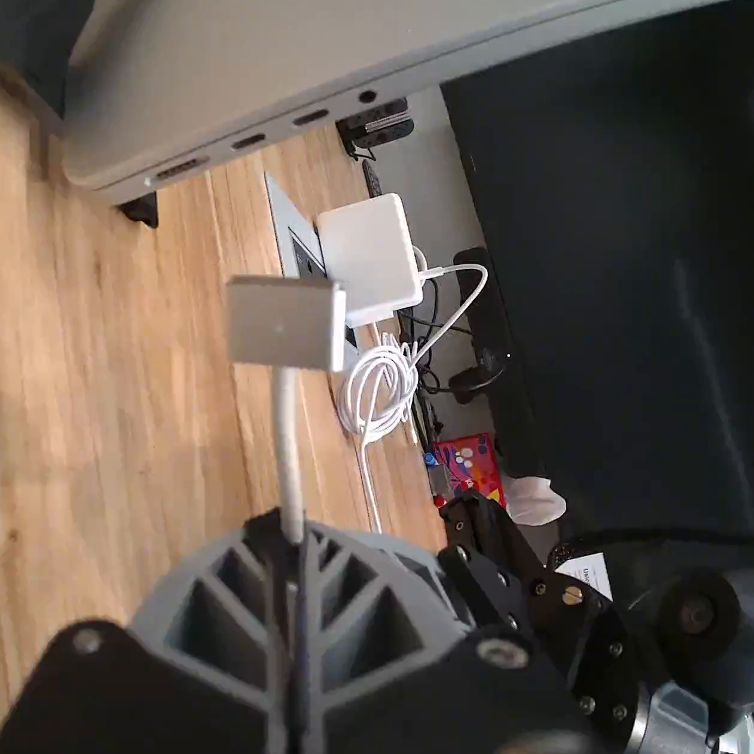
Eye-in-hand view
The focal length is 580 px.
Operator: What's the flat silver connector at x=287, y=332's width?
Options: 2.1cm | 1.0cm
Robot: 2.1cm
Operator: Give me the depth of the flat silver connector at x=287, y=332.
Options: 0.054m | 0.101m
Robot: 0.101m
